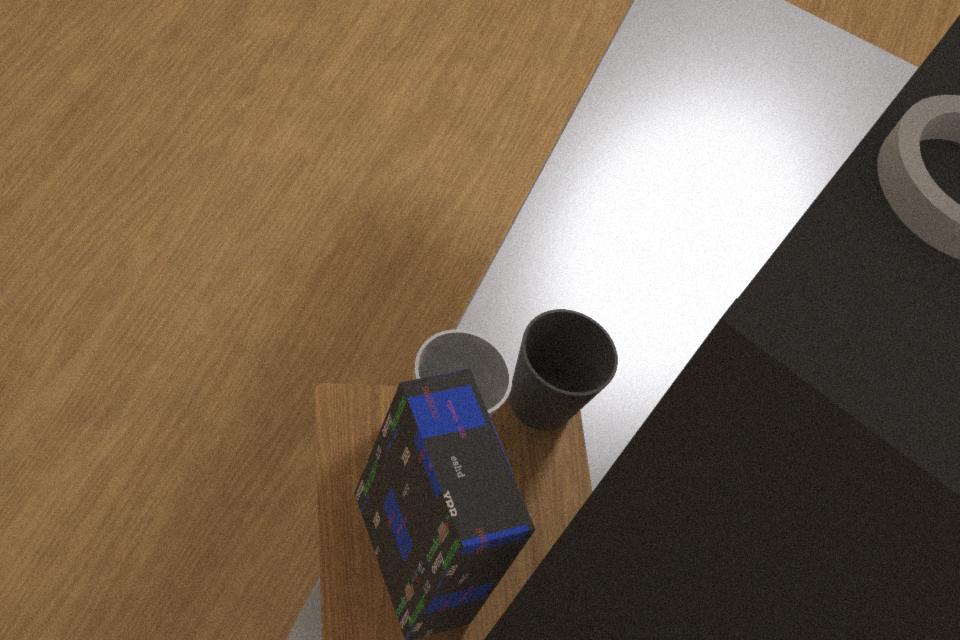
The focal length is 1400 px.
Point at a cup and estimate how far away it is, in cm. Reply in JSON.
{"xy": [563, 364], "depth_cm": 134.6}
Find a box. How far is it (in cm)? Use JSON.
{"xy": [441, 504], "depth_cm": 104.5}
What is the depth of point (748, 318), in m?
0.708
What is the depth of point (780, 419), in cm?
72.4
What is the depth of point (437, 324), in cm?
223.0
